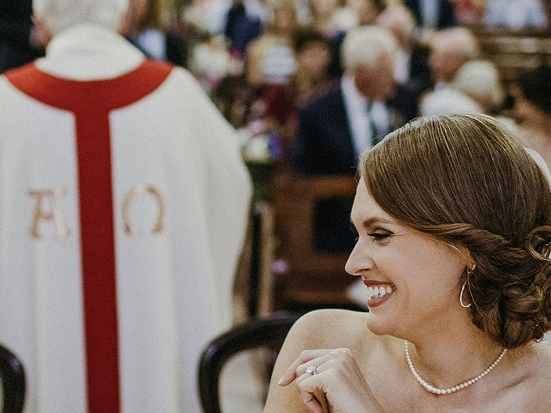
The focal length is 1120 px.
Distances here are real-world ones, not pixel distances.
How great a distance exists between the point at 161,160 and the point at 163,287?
0.36m

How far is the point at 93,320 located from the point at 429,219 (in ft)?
5.36

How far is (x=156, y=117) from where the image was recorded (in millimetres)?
3103

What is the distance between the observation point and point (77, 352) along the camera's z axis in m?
3.10

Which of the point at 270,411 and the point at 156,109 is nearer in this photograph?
the point at 270,411

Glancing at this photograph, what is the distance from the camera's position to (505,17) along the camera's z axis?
49.0ft

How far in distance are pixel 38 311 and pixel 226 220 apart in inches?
23.9

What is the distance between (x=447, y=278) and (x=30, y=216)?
1635 millimetres

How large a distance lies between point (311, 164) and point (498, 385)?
10.3ft

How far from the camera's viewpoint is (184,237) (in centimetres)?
318

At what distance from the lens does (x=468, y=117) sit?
1747 mm

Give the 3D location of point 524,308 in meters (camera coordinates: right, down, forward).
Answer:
(0.38, 0.16, 1.73)

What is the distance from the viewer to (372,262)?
1705mm

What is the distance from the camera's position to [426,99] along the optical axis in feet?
15.7

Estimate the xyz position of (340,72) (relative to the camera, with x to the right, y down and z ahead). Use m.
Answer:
(0.43, -0.89, 7.64)

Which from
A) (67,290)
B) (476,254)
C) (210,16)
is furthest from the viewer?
(210,16)

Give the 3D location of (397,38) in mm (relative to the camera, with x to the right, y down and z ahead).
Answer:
(847, -1171, 8071)

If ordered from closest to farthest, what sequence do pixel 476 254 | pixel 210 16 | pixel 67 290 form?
pixel 476 254
pixel 67 290
pixel 210 16

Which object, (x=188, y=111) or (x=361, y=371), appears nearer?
(x=361, y=371)

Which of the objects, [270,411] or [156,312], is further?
[156,312]

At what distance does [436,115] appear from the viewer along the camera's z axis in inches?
69.6

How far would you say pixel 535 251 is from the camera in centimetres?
172

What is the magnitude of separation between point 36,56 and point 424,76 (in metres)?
3.22
